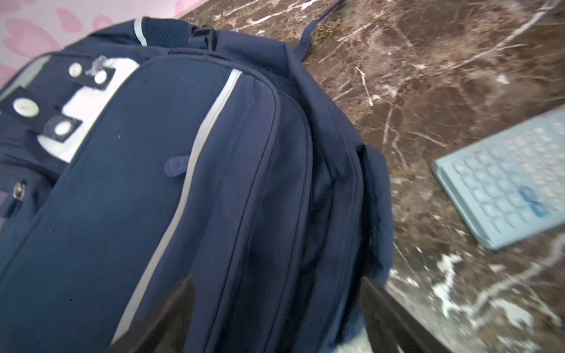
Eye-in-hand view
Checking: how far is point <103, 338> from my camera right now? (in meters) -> 0.116 m
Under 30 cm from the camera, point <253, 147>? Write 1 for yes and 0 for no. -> 1
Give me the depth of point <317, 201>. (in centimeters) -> 16.2 cm
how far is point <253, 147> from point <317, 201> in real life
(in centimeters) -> 6.7 cm
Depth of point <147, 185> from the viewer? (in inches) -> 5.7 in
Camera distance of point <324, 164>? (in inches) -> 6.3 in
